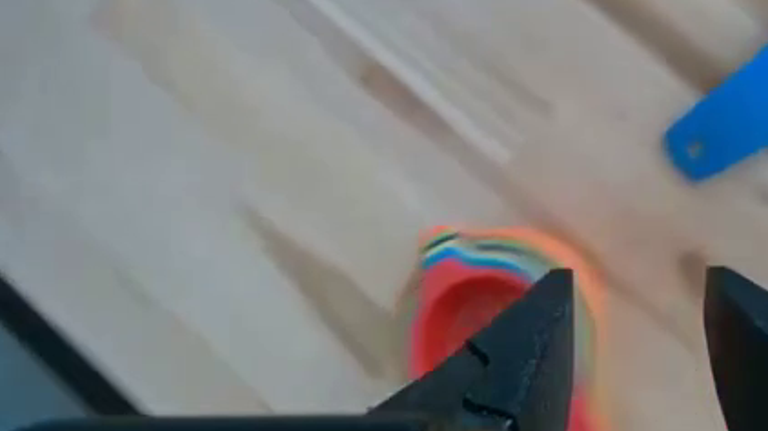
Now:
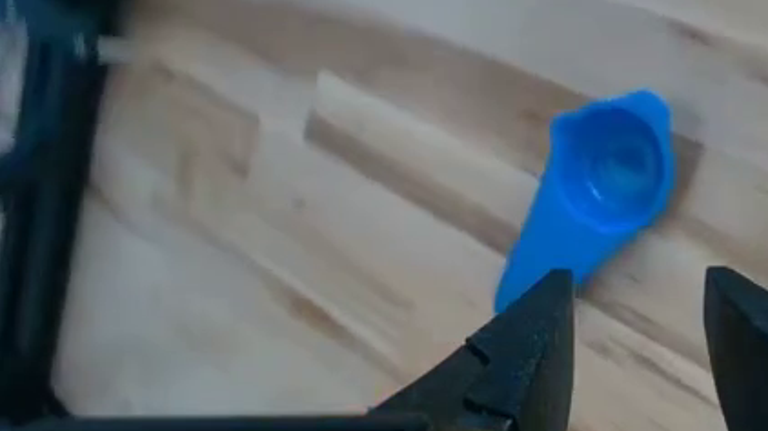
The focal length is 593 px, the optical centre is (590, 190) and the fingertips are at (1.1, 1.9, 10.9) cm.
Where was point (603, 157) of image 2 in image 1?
out of view
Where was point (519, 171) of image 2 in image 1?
[737, 9]
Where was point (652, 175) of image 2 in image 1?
out of view
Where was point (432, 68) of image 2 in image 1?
out of view
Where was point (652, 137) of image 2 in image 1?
out of view
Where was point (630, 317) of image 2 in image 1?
out of view
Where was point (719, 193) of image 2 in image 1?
out of view
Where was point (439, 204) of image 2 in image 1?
[622, 9]
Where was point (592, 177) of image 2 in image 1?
out of view
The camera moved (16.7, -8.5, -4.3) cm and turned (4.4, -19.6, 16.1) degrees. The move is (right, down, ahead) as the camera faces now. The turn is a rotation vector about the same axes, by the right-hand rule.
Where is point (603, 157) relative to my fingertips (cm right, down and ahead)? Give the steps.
Match in image 1: out of view, so can't triangulate
Depth by eye ≈ 25.1 cm
Right of the camera = (x - centre x) · depth / focal length = (603 - 590) · 25.1 / 593 = 0.6 cm
Down from the camera = (y - centre y) · depth / focal length = (157 - 190) · 25.1 / 593 = -1.4 cm
Offset = (right, down, depth) - fingertips = (0.6, -1.4, 25.1) - (1.1, 1.9, 10.9) = (-0.5, -3.3, 14.2) cm
Between the fingers? no
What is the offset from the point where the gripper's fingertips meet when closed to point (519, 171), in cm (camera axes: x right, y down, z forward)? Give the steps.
Match in image 1: (737, 9)
Lens distortion: small
Corrected for the turn = (737, 9) rotated by (-4.4, 19.6, -16.1) degrees = (911, -32)
Disparity in x = 911 - 519 = 392 px
Pixels from centre = 911 - 590 = 321 px
Depth = (focal length · move right - pixels from centre · move ahead) / disparity = (593 · 16.7 - 321 · (-4.3)) / 392 = (9903.1 - (-1380.3)) / 392 = 11283.4 / 392 = 28.8 cm
Right of the camera = (x - centre x) · depth / focal length = (519 - 590) · 28.8 / 593 = -3.4 cm
Down from the camera = (y - centre y) · depth / focal length = (171 - 190) · 28.8 / 593 = -0.9 cm
Offset = (right, down, depth) - fingertips = (-3.4, -0.9, 28.8) - (1.1, 1.9, 10.9) = (-4.5, -2.8, 17.9) cm
Between the fingers? no
